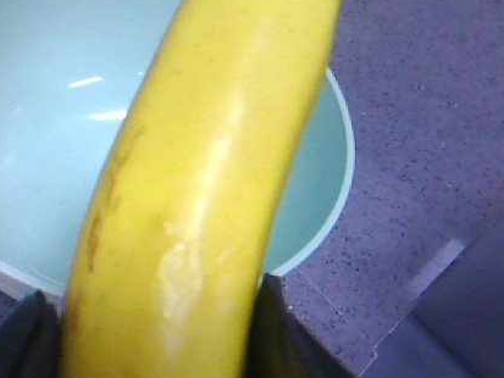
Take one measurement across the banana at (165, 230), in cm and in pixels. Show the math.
True size ≈ 3.5 cm
Edge pixels: (87, 215), (264, 249)
Size in pixels = √((264 - 87)² + (249 - 215)²) = 180 px
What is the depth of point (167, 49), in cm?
12.3
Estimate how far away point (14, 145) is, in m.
0.32
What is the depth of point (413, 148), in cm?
39.9
